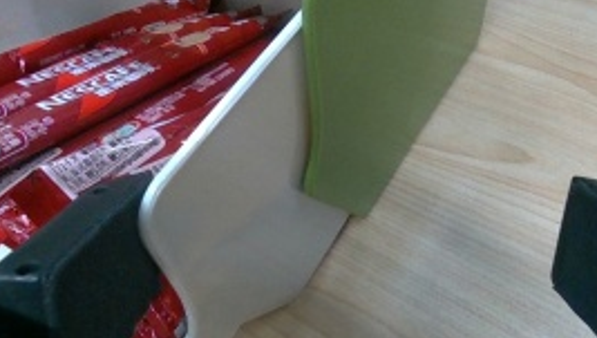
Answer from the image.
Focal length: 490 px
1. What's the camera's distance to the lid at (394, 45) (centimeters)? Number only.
14.9
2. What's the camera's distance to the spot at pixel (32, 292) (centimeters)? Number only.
6.2
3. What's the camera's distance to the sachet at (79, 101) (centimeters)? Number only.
15.0
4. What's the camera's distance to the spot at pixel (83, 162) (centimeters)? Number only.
14.0
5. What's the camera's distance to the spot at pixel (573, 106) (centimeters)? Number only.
22.1
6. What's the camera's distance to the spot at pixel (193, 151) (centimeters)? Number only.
8.2
